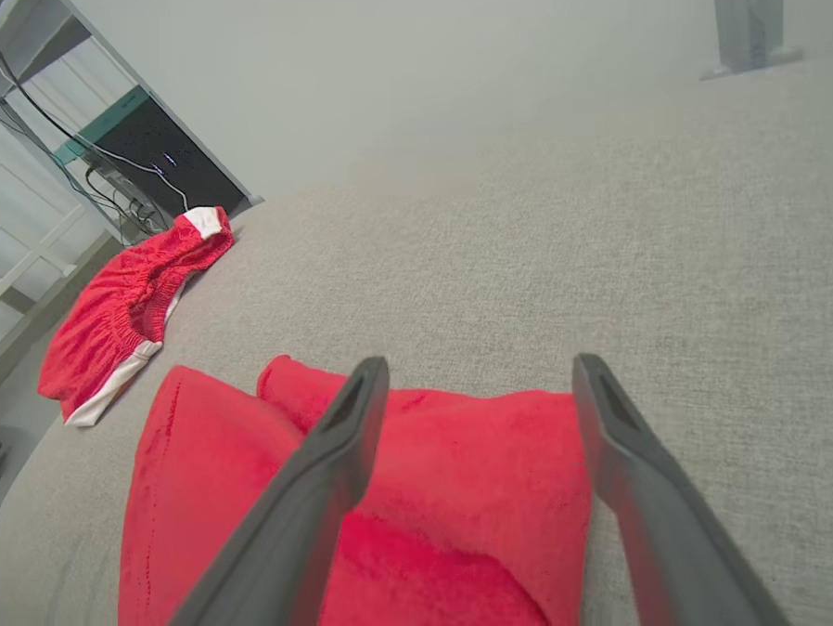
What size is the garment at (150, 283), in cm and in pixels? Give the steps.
True span ≈ 24.7 cm
Endpoints: (52, 399), (217, 207)
Apparent span = √((217 − 52)² + (399 − 207)²) = 253 px
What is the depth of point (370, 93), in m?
0.726
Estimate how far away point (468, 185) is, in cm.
34.1
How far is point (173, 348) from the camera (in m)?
0.398
